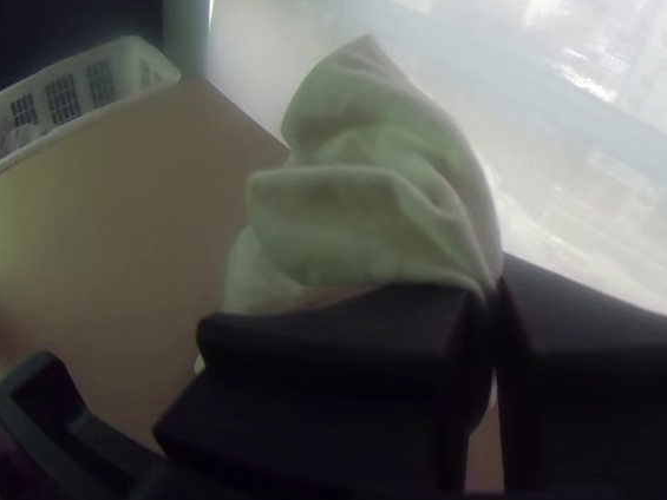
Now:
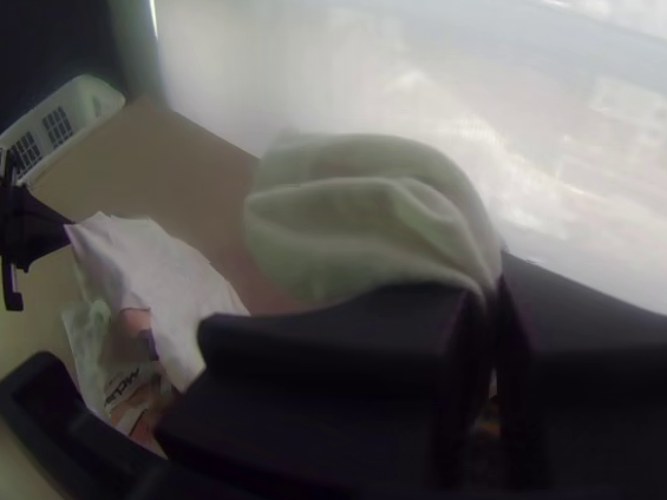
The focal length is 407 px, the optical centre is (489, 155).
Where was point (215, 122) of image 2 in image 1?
[253, 113]
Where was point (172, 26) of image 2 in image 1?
[232, 15]
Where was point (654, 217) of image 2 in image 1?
[629, 280]
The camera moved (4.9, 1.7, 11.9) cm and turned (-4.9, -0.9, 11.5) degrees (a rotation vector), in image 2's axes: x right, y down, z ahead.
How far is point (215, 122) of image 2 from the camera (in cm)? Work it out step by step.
Same point in image 1: (253, 113)
Lens distortion: too large to triangulate
Estimated depth: about 89.0 cm
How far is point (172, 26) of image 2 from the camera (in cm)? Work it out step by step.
Same point in image 1: (232, 15)
Lens distortion: too large to triangulate
Estimated depth: about 76.9 cm
